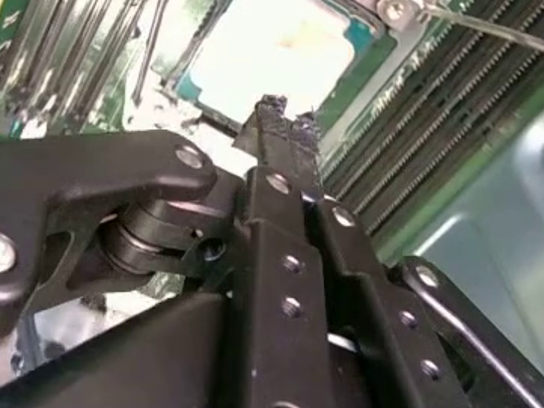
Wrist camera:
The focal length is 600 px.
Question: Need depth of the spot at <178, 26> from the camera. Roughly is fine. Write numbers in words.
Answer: eight inches

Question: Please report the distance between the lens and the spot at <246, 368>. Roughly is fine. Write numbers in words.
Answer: three inches

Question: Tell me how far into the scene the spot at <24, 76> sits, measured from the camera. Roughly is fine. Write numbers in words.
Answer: eight inches

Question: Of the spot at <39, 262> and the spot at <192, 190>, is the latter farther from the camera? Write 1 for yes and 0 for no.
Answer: 1

